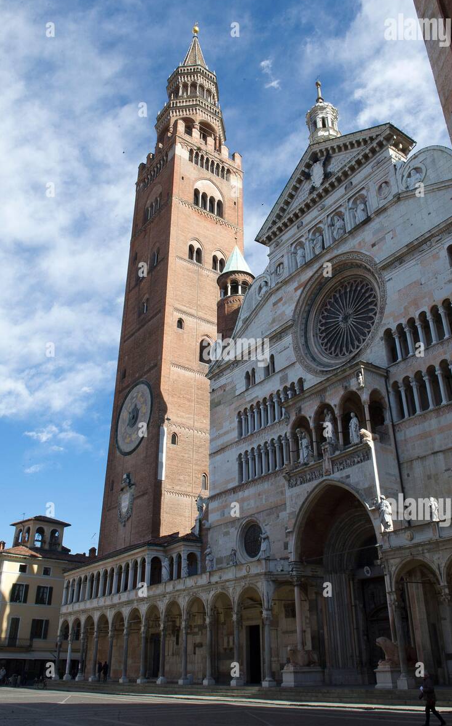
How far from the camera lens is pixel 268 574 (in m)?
25.9

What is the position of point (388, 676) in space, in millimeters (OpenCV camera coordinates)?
(5245, 10140, 18960)

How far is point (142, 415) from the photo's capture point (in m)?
47.6

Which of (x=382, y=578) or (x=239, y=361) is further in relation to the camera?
(x=239, y=361)

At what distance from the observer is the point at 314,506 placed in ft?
83.0

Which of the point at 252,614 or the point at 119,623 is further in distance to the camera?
the point at 119,623

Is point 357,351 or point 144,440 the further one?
point 144,440

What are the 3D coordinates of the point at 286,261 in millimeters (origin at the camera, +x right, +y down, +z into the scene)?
(3469, -5816, 34240)

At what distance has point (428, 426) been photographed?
2222 centimetres

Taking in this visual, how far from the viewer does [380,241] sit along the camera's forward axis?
27418 mm

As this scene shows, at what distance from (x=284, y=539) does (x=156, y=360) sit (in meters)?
23.7

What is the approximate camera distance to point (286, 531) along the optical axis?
27.7 m

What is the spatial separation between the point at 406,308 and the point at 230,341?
14574mm

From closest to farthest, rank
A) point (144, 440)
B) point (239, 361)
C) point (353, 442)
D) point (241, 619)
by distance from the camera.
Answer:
point (353, 442) < point (241, 619) < point (239, 361) < point (144, 440)

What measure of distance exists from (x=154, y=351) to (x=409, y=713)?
37.2 metres

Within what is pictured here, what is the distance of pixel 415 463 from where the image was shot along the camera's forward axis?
73.4 ft

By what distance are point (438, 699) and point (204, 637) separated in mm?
18753

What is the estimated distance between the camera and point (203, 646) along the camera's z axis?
106ft

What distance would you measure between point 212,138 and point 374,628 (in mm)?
53226

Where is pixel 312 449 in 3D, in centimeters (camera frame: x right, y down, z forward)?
(388, 388, 2662)

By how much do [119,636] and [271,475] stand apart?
20972 millimetres

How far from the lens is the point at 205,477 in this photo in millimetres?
45409

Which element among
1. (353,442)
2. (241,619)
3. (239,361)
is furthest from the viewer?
(239,361)
